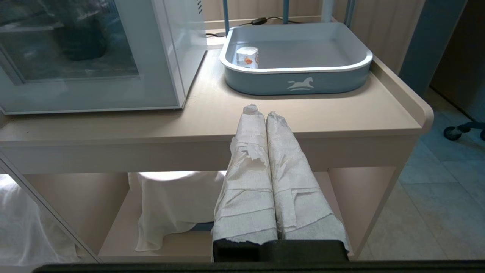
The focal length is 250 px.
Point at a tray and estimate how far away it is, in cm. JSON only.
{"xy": [315, 58], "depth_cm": 67.9}
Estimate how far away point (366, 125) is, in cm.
44.1
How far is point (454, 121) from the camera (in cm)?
171.8
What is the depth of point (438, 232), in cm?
119.0
